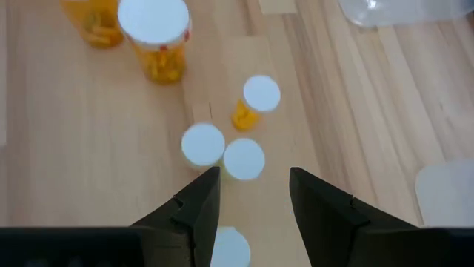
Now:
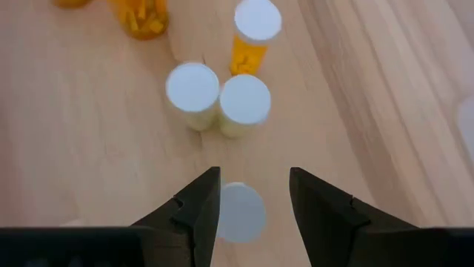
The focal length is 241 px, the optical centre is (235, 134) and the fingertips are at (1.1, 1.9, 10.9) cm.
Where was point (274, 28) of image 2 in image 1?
[274, 104]
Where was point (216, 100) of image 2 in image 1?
[221, 156]
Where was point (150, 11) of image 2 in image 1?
[170, 61]
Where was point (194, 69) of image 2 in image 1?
[206, 128]
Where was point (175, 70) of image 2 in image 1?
[190, 128]
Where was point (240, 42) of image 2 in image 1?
[244, 108]
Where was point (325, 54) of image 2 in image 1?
[313, 116]
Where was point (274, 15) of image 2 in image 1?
[275, 94]
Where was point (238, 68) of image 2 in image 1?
[239, 121]
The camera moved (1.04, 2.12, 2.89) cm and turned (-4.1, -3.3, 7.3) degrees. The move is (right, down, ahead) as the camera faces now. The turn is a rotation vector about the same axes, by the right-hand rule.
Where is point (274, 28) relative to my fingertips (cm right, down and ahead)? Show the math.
Match in image 1: (274, 104)
Lens distortion: small
With the camera's turn undone = (274, 104) rotated by (4.1, 3.3, -7.3) degrees = (284, 80)
Shift in y = 80 - 28 = 52 px
Pixels from centre = 80 - 134 = -54 px
Depth = (focal length * move down - pixels from centre * move ahead) / shift = (241 * 2.12 - (-54) * 2.89) / 52 = (510.92 - (-156.06)) / 52 = 666.98 / 52 = 12.8 cm
Right of the camera = (x - centre x) * depth / focal length = (274 - 235) * 12.8 / 241 = 2.1 cm
Down from the camera = (y - centre y) * depth / focal length = (28 - 134) * 12.8 / 241 = -5.6 cm
From the fingertips = (right, down, depth) - fingertips = (2.1, -5.6, 12.8) - (1.1, 1.9, 10.9) = (1.0, -7.5, 1.9) cm
Would closing now pinch that exact spot? no
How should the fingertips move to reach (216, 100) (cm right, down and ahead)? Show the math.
Match in image 1: (221, 156)
Lens distortion: small
With the camera's turn undone = (221, 156) rotated by (4.1, 3.3, -7.3) degrees = (237, 139)
Shift in y = 139 - 100 = 39 px
Pixels from centre = 139 - 134 = 5 px
Depth = (focal length * move down - pixels from centre * move ahead) / shift = (241 * 2.12 - 5 * 2.89) / 39 = (510.92 - 14.45) / 39 = 496.47 / 39 = 12.7 cm
Right of the camera = (x - centre x) * depth / focal length = (216 - 235) * 12.7 / 241 = -1.0 cm
Down from the camera = (y - centre y) * depth / focal length = (100 - 134) * 12.7 / 241 = -1.8 cm
From the fingertips = (right, down, depth) - fingertips = (-1.0, -1.8, 12.7) - (1.1, 1.9, 10.9) = (-2.1, -3.7, 1.8) cm
Would closing now pinch that exact spot? no
